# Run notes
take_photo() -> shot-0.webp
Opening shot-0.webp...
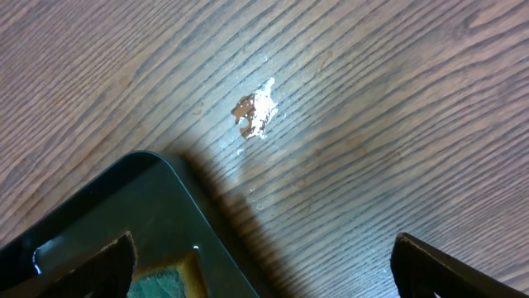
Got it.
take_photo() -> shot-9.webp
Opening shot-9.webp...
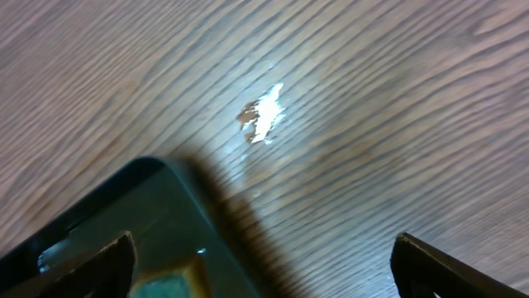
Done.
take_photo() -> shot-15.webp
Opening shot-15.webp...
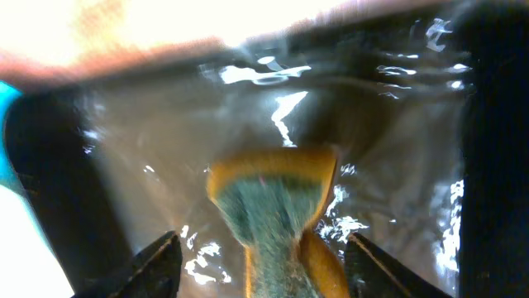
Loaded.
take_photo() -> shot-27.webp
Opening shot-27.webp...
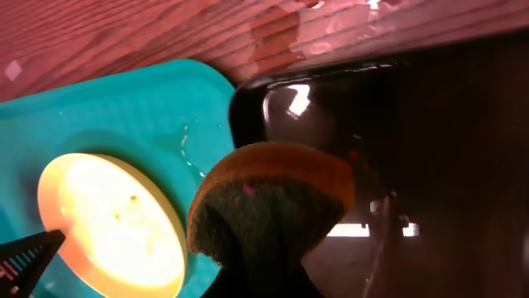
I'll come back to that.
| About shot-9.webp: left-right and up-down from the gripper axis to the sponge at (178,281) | Left: 60 millimetres, then down: 95 millimetres |
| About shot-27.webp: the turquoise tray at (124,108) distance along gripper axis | 163 millimetres |
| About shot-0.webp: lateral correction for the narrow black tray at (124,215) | Left |
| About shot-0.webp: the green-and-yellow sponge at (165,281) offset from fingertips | Left: 69 millimetres, then down: 95 millimetres, then forward: 61 millimetres |
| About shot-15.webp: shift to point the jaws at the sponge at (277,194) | Right: 6 millimetres, then up: 12 millimetres |
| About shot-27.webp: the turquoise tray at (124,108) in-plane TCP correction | Left: 126 millimetres, then up: 4 millimetres |
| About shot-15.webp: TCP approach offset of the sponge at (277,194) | 15 millimetres |
